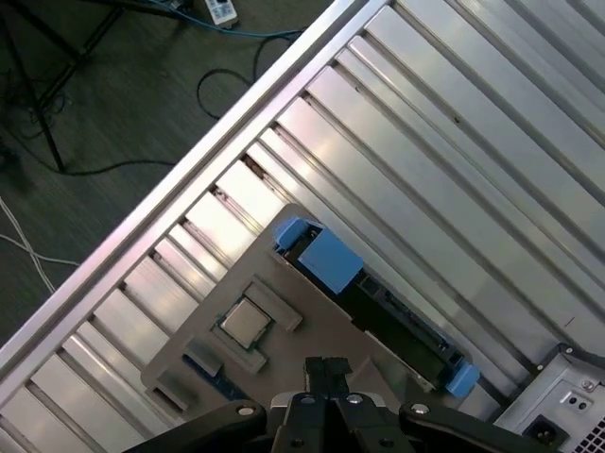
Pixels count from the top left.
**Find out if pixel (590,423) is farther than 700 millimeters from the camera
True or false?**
false

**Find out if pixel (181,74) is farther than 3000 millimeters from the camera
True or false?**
false

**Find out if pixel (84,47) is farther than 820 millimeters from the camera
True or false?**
true

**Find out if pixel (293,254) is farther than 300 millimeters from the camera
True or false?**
false

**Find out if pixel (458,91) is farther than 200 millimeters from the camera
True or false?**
true

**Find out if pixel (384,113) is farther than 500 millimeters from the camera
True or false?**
false

